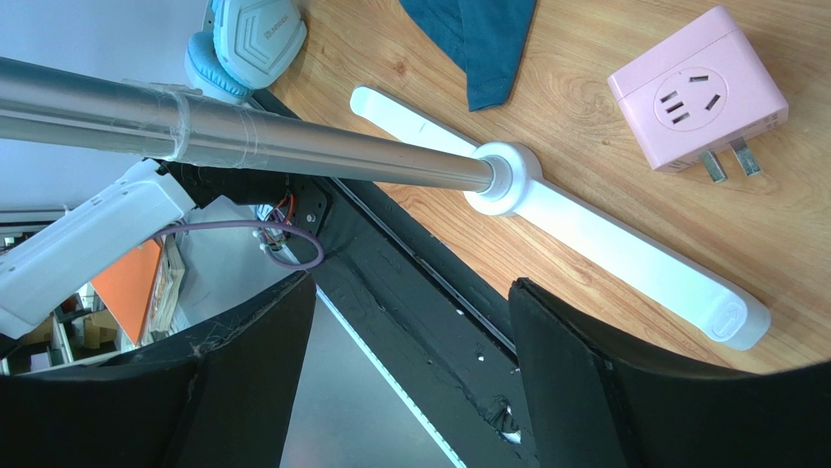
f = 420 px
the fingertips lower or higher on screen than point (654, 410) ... Higher.
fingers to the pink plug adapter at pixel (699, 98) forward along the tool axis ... 10cm.
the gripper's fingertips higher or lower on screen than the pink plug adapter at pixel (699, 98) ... Lower.
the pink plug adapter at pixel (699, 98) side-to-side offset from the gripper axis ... 14cm right.
